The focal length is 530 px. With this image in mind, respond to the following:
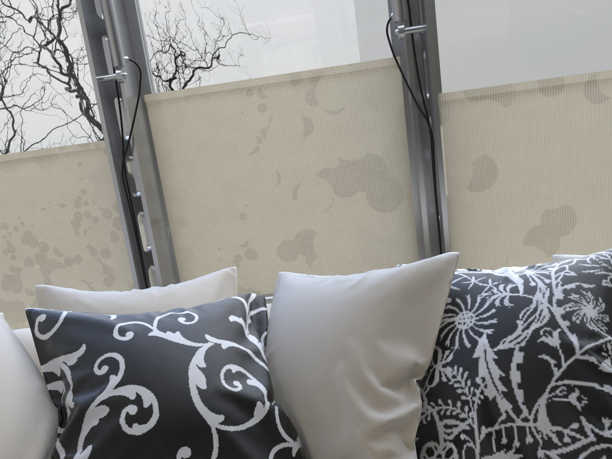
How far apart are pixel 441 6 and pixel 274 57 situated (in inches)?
33.0

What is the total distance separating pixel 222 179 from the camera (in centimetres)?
276

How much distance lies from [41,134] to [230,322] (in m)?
2.19

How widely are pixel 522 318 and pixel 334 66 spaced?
184 centimetres

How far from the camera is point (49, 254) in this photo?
117 inches

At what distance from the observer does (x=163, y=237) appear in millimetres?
2838

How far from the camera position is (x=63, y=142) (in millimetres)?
2894

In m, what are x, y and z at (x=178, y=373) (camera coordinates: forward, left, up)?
(1.08, 0.26, -0.29)

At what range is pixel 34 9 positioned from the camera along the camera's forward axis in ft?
9.05

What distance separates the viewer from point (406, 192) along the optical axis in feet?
8.72

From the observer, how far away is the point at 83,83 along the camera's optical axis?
9.22 feet

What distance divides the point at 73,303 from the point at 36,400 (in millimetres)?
451

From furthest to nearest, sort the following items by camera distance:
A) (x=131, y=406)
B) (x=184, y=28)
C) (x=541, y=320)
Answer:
1. (x=184, y=28)
2. (x=541, y=320)
3. (x=131, y=406)

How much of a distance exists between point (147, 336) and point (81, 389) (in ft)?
0.53

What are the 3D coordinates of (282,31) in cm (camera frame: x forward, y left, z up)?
(263, 11, 98)

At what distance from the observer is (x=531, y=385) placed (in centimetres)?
104

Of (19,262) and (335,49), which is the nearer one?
(335,49)

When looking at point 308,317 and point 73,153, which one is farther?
point 73,153

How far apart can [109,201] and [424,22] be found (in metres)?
1.84

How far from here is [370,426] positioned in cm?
106

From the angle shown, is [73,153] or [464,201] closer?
[464,201]

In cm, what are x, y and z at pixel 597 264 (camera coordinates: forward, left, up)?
(119, -66, -8)

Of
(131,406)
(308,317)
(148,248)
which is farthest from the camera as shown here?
(148,248)
